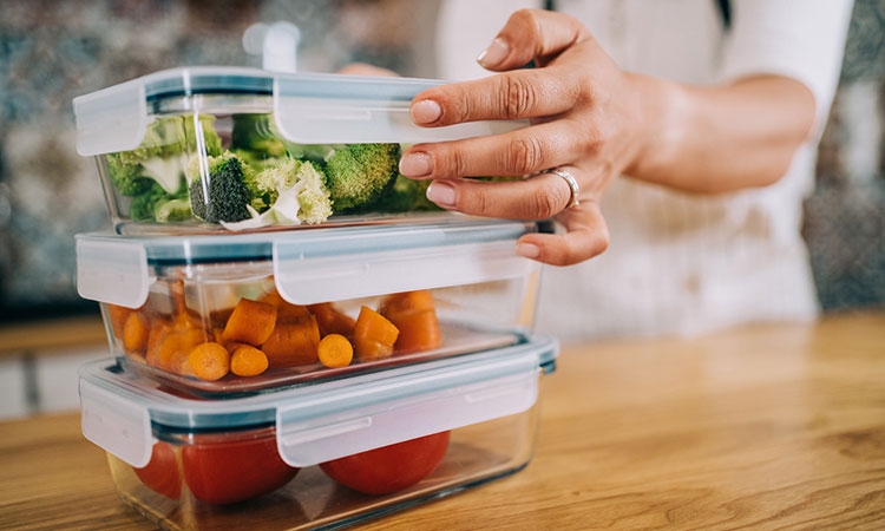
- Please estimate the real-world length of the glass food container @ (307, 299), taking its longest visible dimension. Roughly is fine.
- 19 centimetres
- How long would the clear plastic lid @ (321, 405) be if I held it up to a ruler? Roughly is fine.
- 19 centimetres
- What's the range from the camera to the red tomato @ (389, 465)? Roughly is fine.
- 44 centimetres
